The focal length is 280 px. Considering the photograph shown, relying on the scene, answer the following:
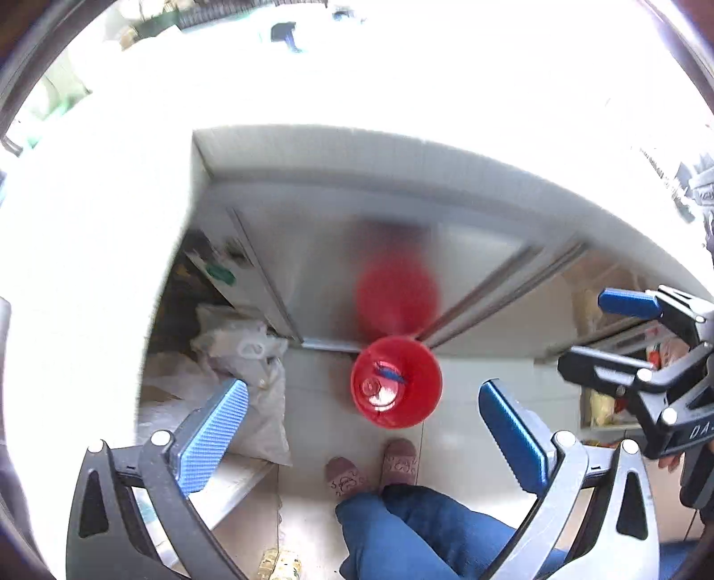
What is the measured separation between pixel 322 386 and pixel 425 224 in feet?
2.240

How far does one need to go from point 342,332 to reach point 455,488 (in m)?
0.663

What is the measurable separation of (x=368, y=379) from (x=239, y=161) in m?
0.678

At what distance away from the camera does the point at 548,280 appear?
28.4 cm

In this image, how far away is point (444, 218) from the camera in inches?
8.01

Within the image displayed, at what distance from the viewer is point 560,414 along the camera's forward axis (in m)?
0.829

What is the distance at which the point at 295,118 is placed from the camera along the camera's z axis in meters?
0.119

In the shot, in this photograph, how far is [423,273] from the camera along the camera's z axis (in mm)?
308

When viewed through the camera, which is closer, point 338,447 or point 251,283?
point 251,283

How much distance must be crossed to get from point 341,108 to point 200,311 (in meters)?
0.457

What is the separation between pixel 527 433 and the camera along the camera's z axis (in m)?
0.068

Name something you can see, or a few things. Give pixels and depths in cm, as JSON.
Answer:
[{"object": "metal cabinet door", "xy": [321, 268], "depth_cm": 31.8}, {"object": "pale tile floor", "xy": [460, 428], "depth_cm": 78.3}, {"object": "red bucket", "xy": [396, 382], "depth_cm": 75.3}]

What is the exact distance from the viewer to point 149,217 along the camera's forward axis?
0.106 meters

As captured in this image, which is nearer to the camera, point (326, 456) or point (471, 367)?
point (326, 456)

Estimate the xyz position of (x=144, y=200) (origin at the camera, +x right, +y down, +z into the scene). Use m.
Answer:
(-0.110, -0.050, 0.098)

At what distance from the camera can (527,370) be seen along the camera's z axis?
885 millimetres

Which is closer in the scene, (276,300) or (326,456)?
(276,300)

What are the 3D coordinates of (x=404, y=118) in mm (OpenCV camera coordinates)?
(23, -97, 122)
